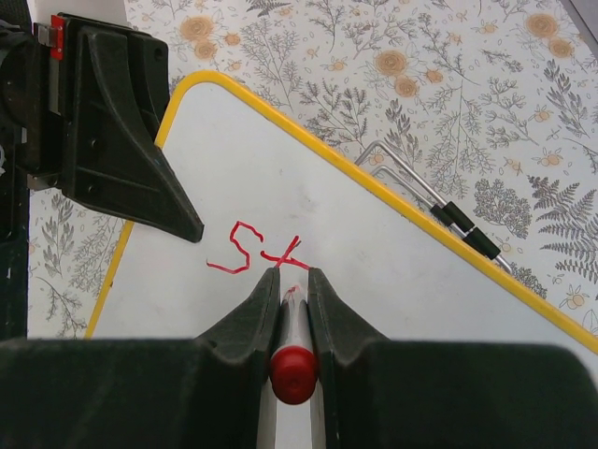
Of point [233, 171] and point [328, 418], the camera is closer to point [328, 418].
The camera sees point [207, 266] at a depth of 23.1 centimeters.
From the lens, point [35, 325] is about 37.7 centimeters away.
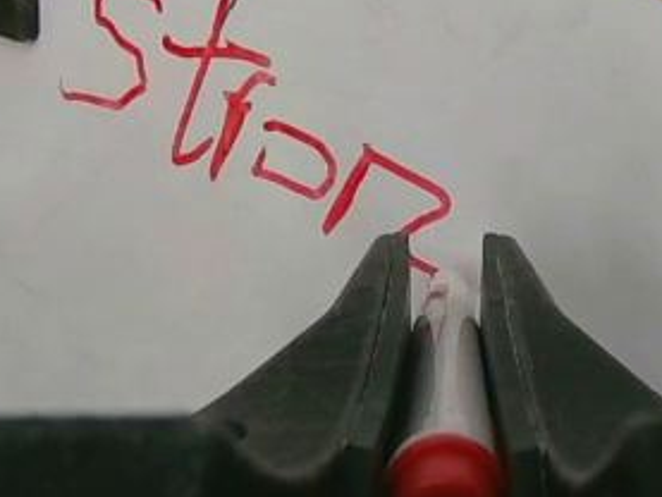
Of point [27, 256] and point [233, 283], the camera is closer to point [233, 283].
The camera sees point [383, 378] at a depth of 9.4 centimeters.
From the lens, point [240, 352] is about 24.7 centimeters away.
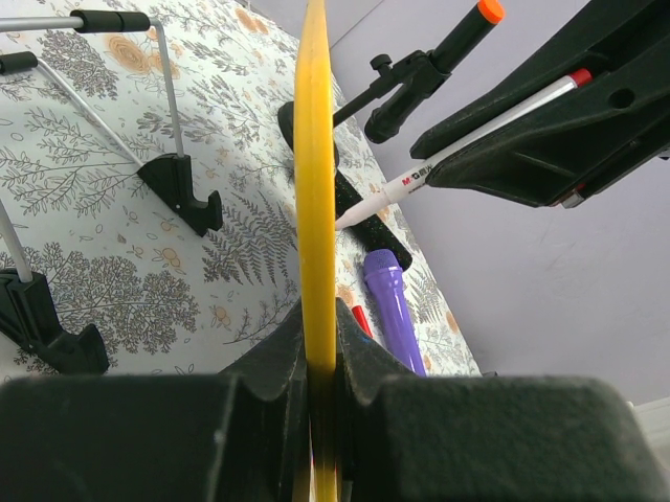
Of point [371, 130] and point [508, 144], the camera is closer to point [508, 144].
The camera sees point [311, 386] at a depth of 8.8 centimeters.
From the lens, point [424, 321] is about 63.6 centimeters away.
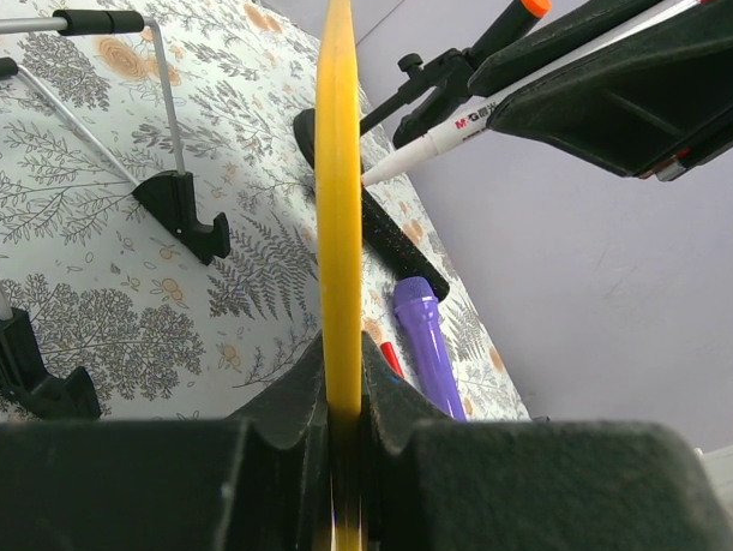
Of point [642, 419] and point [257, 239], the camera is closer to point [257, 239].
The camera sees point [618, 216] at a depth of 69.9 centimeters.
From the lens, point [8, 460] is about 3.1 centimeters away.
